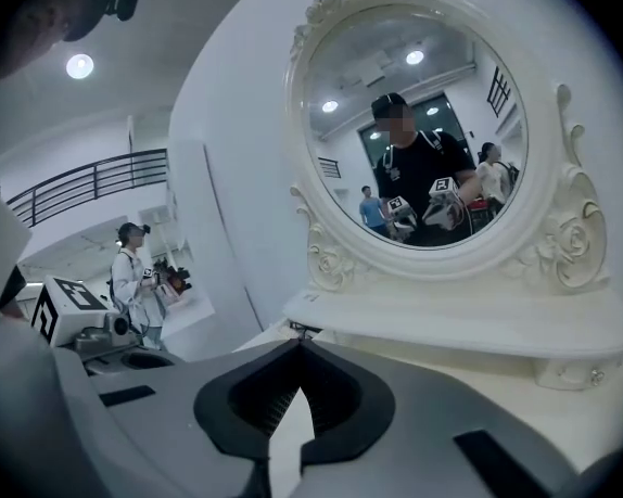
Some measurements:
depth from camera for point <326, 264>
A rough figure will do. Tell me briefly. That's 42 cm.
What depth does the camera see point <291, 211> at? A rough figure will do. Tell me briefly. Estimated at 54 cm.
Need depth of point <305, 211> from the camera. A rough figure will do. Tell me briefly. About 44 cm from the camera.
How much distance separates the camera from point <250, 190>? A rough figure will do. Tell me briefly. I'd estimate 68 cm.
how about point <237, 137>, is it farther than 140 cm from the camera no
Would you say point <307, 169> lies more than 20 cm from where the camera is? yes
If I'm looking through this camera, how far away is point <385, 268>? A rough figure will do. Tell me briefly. Close to 32 cm.
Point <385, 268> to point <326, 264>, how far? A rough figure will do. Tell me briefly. It's about 15 cm.
